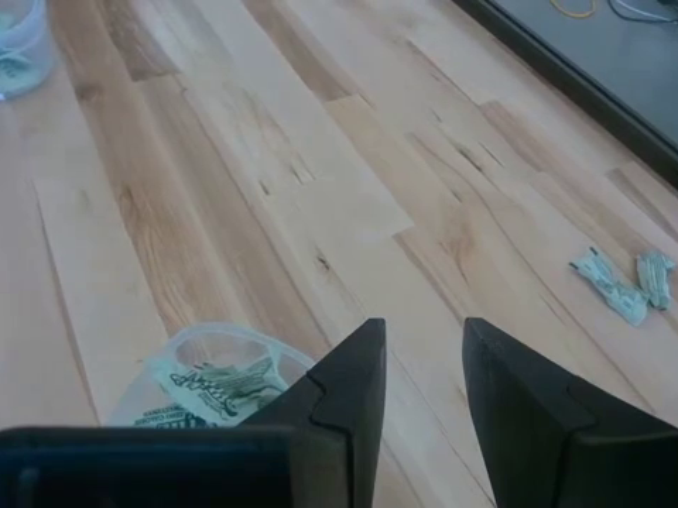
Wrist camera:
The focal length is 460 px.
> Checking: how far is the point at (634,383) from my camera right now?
Estimated at 0.266 m.
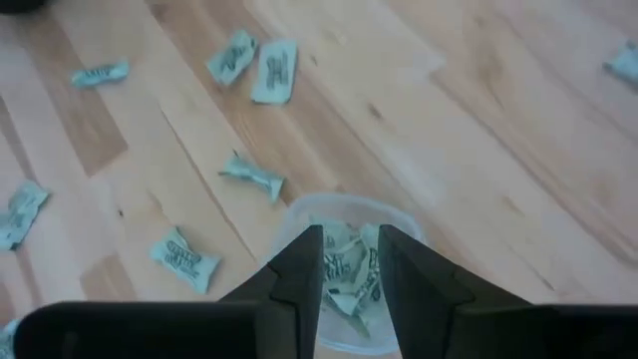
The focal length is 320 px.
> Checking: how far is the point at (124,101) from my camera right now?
Estimated at 0.311 m.
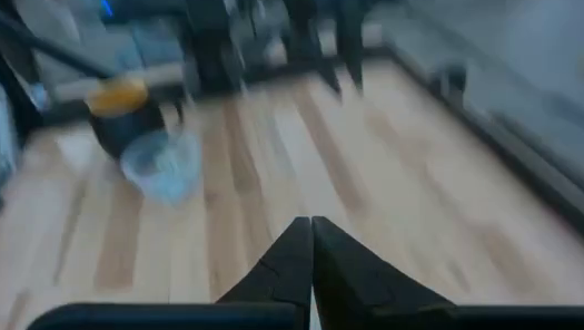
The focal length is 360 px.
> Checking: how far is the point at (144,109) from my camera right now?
Estimated at 0.518 m.
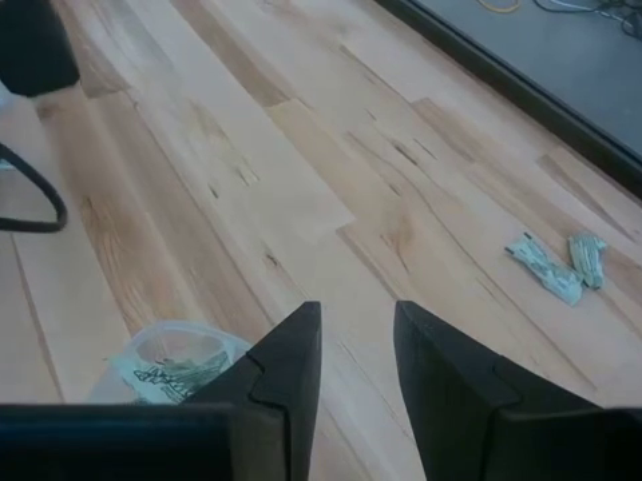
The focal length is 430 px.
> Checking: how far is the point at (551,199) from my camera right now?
Estimated at 0.364 m.
